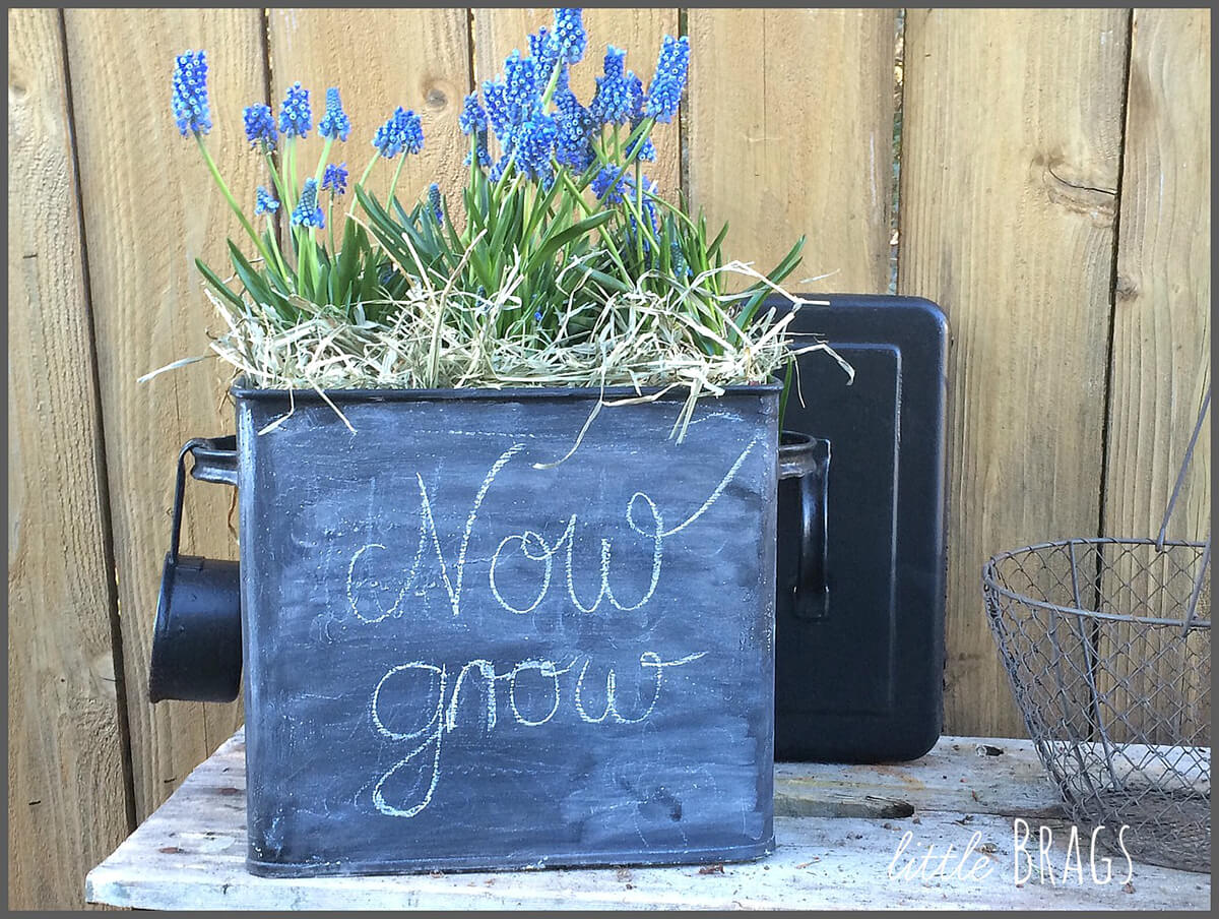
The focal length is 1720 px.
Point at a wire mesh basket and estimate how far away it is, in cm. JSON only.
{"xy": [1114, 683], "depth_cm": 96.8}
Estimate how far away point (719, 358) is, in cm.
78.3
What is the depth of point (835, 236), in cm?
95.9
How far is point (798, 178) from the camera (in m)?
0.957
